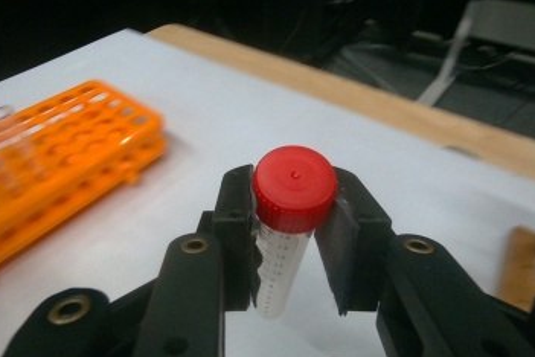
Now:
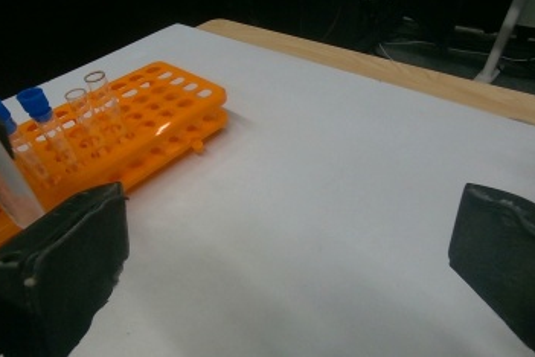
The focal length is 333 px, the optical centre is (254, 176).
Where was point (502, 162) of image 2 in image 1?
[438, 197]
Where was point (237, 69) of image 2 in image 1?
[184, 85]
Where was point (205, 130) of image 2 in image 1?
[140, 160]
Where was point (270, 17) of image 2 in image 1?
[234, 16]
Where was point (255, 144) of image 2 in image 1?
[195, 174]
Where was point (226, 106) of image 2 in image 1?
[169, 128]
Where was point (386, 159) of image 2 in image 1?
hidden
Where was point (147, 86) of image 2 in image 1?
[78, 109]
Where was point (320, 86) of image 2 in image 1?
[268, 108]
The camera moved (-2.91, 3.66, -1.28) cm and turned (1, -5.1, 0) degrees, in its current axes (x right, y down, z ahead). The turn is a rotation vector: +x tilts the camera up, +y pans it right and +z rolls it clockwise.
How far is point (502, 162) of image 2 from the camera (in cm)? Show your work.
Match in image 1: (438, 197)
Lens distortion: small
Corrected for the turn = (438, 197) rotated by (-1, 5.1, 0) degrees = (479, 204)
Parallax in y = 204 - 162 = 42 px
Pixels from centre = 204 - 176 = 28 px
Depth = (focal length * move down - pixels from centre * move ahead) / parallax = (333 * 3.66 - 28 * (-1.28)) / 42 = (1218.78 - (-35.84)) / 42 = 1254.62 / 42 = 29.9 cm
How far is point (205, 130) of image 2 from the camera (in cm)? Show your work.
Match in image 1: (140, 160)
Lens distortion: small
Corrected for the turn = (140, 160) rotated by (-1, 5.1, 0) degrees = (172, 166)
Parallax in y = 166 - 130 = 36 px
Pixels from centre = 166 - 176 = -10 px
Depth = (focal length * move down - pixels from centre * move ahead) / parallax = (333 * 3.66 - (-10) * (-1.28)) / 36 = (1218.78 - 12.8) / 36 = 1205.98 / 36 = 33.5 cm
